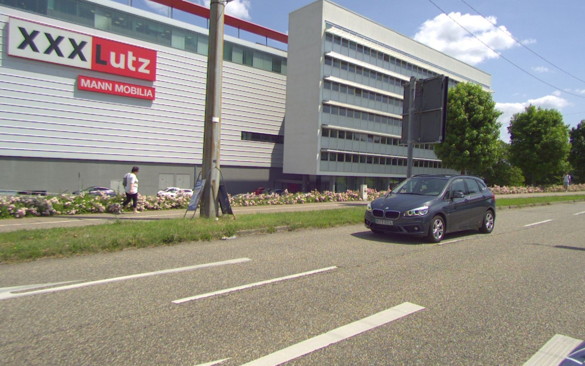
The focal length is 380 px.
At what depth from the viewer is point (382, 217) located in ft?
30.7

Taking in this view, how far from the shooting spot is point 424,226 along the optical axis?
8.76 meters

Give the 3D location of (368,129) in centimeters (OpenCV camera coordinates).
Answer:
(1227, -840, 6228)

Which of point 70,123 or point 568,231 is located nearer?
point 568,231

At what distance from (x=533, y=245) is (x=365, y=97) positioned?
182 feet

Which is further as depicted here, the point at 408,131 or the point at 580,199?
the point at 580,199

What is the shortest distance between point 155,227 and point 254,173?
60.2 metres

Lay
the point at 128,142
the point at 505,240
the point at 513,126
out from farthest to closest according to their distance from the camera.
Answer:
the point at 128,142
the point at 513,126
the point at 505,240

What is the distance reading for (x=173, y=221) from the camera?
30.3ft

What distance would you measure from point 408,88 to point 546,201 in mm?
10532

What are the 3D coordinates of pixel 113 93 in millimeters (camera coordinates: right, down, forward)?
(-24799, -11931, 51032)

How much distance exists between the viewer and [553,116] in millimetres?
34930

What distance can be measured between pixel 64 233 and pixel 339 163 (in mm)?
52067

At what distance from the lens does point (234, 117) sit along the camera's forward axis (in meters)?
64.8

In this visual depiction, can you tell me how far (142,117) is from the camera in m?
54.3

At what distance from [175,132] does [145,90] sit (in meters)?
7.38

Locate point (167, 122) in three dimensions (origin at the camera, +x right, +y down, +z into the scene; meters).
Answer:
(-19.11, -8.89, 56.88)

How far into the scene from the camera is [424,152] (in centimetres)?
7410

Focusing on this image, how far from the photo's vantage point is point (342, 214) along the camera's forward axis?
1263 cm

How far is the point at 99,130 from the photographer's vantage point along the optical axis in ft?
166

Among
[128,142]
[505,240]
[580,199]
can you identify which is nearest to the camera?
[505,240]

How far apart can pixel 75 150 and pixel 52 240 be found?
160ft
